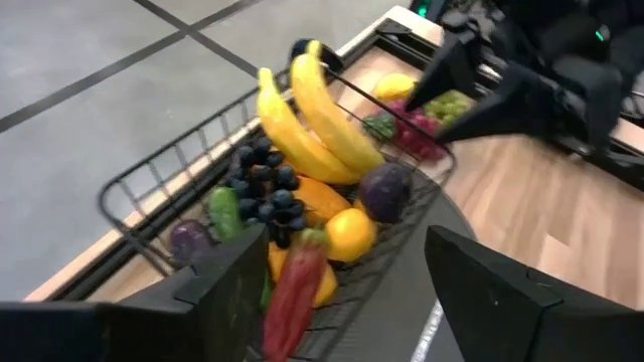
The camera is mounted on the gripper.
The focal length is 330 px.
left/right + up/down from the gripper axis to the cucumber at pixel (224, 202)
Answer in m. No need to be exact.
0.11 m to the left, then 0.08 m down
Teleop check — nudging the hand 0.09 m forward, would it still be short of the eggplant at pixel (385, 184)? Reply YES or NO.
YES
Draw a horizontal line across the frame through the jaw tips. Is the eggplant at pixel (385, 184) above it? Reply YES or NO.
YES
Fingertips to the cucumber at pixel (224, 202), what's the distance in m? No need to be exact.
0.25 m
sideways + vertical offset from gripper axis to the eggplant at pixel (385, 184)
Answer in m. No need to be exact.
0.05 m to the right, then 0.06 m down
